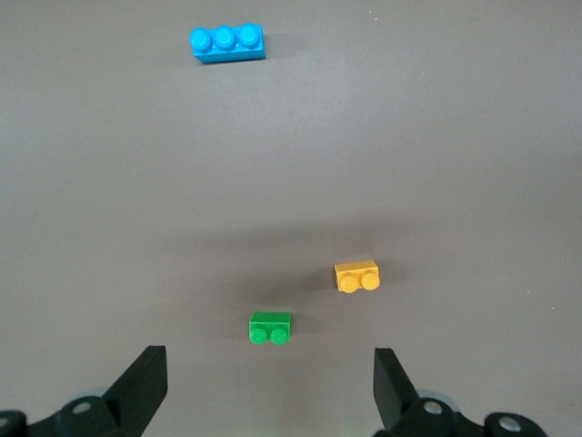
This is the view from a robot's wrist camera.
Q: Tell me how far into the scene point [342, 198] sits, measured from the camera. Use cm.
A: 53.8 cm
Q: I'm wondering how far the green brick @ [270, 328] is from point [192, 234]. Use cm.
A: 19.0 cm
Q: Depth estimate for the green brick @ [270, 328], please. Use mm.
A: 544 mm
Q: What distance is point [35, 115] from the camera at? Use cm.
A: 51.7 cm
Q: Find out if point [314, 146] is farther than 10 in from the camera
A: Yes
